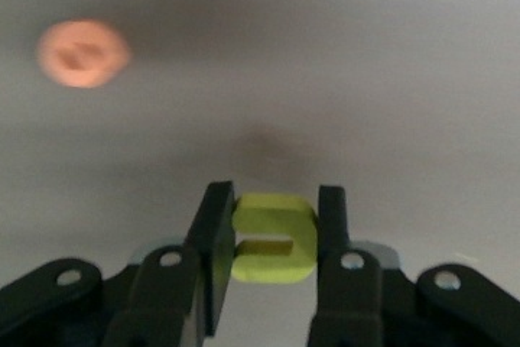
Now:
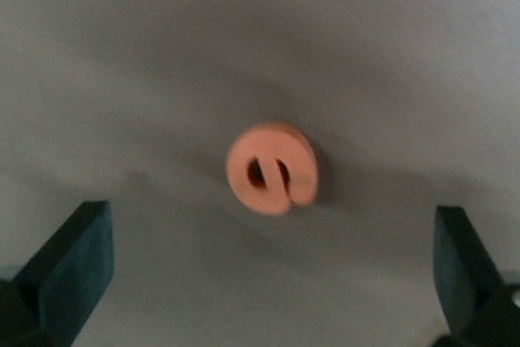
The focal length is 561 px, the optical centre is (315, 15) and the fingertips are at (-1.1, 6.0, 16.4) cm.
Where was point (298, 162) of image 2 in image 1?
[101, 39]
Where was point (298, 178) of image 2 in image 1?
[109, 50]
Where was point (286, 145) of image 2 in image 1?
[83, 30]
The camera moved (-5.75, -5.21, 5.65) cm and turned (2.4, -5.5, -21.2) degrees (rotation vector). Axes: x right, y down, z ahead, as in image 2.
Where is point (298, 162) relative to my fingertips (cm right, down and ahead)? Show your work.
In image 1: (101, 39)
Lens distortion: small
With the camera's turn undone = (101, 39) rotated by (-2.4, 5.5, 21.2) degrees = (161, -6)
Disparity in y = -6 - 162 = -168 px
Pixels from centre = -6 - 15 = -21 px
Depth = (focal length * move down - pixels from centre * move ahead) / disparity = (561 * (-5.21) - (-21) * 5.65) / (-168) = (-2922.81 - (-118.65)) / (-168) = -2804.16 / (-168) = 16.7 cm
Right of the camera = (x - centre x) * depth / focal length = (298 - 315) * 16.7 / 561 = -0.5 cm
Down from the camera = (y - centre y) * depth / focal length = (162 - 15) * 16.7 / 561 = 4.4 cm
From the fingertips = (right, down, depth) - fingertips = (-0.5, 4.4, 16.7) - (-1.1, 6.0, 16.4) = (0.6, -1.6, 0.3) cm
Between the fingers? maybe
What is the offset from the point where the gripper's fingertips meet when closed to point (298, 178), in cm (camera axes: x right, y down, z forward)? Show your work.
In image 1: (109, 50)
Lens distortion: small
With the camera's turn undone = (109, 50) rotated by (-2.4, 5.5, 21.2) degrees = (164, 7)
Disparity in y = 7 - 178 = -171 px
Pixels from centre = 7 - 15 = -8 px
Depth = (focal length * move down - pixels from centre * move ahead) / disparity = (561 * (-5.21) - (-8) * 5.65) / (-171) = (-2922.81 - (-45.2)) / (-171) = -2877.61 / (-171) = 16.8 cm
Right of the camera = (x - centre x) * depth / focal length = (298 - 315) * 16.8 / 561 = -0.5 cm
Down from the camera = (y - centre y) * depth / focal length = (178 - 15) * 16.8 / 561 = 4.9 cm
From the fingertips = (right, down, depth) - fingertips = (-0.5, 4.9, 16.8) - (-1.1, 6.0, 16.4) = (0.6, -1.1, 0.4) cm
Between the fingers? maybe
